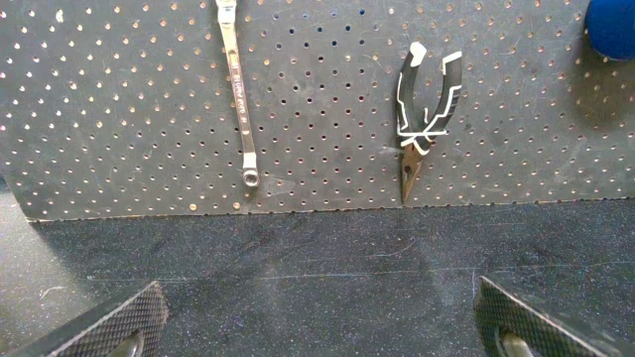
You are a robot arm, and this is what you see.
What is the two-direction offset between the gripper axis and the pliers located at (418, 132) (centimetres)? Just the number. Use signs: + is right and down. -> (9.1, 2.7)
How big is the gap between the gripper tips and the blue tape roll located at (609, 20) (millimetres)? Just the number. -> 359
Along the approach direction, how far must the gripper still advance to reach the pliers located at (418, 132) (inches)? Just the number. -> 9.5
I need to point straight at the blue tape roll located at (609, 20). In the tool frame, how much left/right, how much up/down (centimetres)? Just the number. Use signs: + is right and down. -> (24.1, -7.4)
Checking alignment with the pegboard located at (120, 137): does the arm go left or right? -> left
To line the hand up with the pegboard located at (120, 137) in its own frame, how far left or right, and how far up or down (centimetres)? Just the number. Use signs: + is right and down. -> (-21.9, 3.8)
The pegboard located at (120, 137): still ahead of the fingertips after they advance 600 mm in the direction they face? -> no
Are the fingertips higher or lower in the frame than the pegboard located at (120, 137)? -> lower
